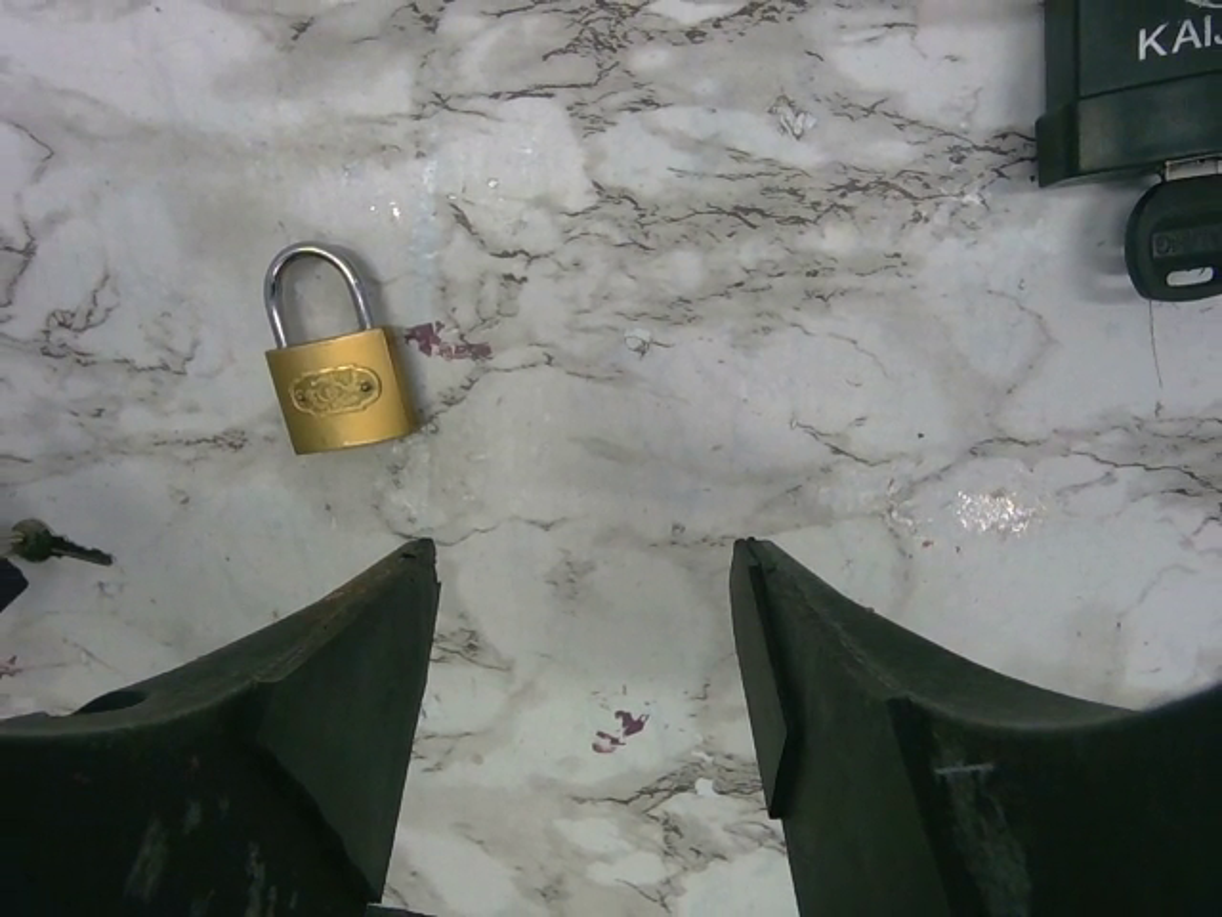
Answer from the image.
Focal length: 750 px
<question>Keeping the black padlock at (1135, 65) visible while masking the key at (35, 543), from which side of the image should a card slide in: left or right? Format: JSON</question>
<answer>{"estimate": "left"}</answer>
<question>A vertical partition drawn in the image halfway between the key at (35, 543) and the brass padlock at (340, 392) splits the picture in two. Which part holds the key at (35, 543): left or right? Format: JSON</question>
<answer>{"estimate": "left"}</answer>
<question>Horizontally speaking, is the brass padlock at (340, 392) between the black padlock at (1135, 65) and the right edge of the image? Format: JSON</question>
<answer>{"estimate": "no"}</answer>
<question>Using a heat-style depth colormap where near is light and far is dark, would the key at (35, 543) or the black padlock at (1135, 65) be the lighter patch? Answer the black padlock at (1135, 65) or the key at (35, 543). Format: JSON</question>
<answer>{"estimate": "the black padlock"}</answer>
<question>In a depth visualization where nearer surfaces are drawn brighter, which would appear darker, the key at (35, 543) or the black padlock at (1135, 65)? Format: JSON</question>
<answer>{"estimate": "the key"}</answer>
